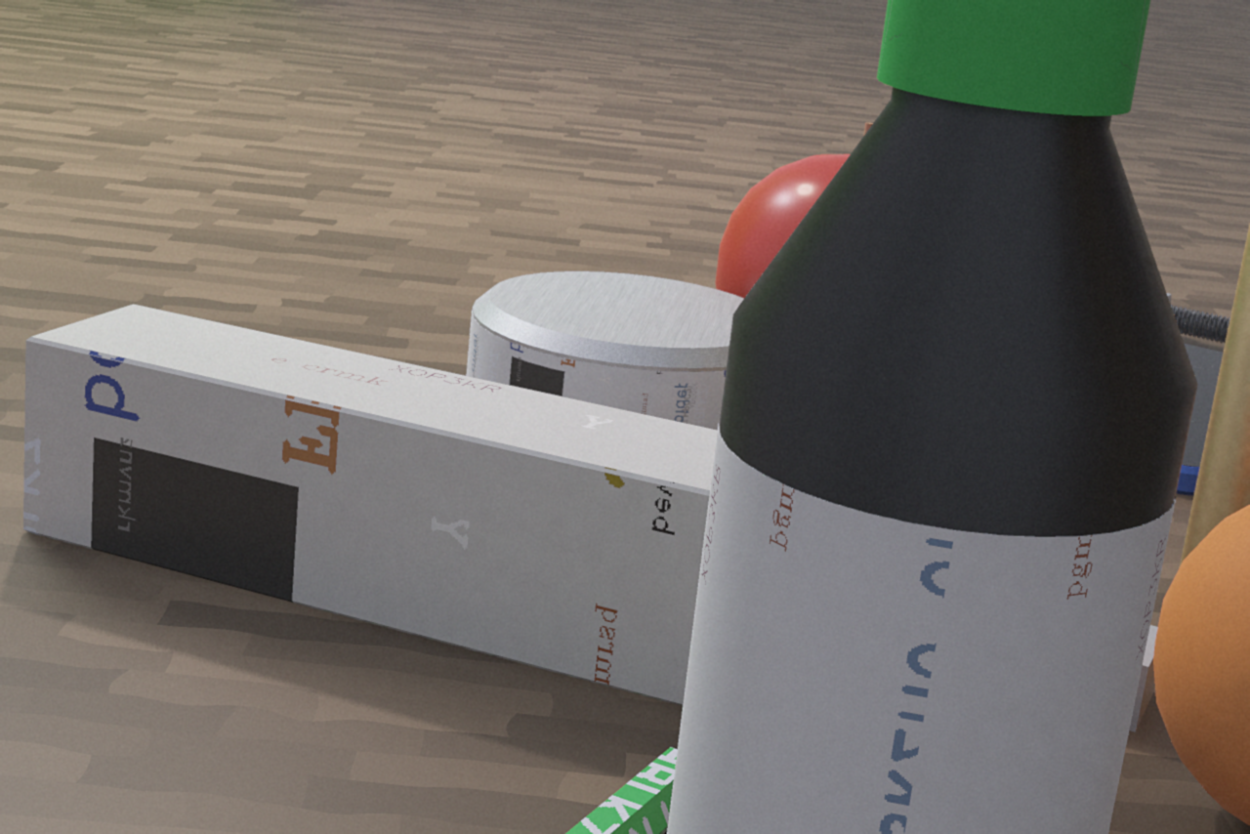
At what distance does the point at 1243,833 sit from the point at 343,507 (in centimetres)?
17.8

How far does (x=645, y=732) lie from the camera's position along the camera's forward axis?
1.154 feet

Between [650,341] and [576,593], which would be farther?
[650,341]

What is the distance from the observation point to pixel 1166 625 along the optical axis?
13.16 inches

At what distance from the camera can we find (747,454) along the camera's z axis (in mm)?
230

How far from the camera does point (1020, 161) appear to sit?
217mm

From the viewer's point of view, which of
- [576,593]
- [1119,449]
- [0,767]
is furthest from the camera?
[576,593]

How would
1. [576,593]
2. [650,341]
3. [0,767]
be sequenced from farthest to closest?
[650,341]
[576,593]
[0,767]

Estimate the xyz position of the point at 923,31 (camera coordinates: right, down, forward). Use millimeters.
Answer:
(34, -44, 219)

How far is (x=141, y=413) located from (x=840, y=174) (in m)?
0.205

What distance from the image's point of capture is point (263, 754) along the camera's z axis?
1.078ft

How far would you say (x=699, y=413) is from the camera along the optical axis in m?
0.480

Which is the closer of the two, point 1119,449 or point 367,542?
point 1119,449

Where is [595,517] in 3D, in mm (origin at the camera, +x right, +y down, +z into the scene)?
(-6, 19, 360)

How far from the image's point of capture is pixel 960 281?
0.215 m

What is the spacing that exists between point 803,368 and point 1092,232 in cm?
3.6

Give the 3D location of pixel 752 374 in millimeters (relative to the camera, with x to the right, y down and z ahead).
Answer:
(15, -5, 229)

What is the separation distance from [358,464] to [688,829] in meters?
0.148

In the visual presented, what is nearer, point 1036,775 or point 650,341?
point 1036,775

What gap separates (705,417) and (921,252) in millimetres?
266

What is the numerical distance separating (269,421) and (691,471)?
86 mm

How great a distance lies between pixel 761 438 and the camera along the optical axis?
227 millimetres

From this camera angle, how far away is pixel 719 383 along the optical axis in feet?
1.576
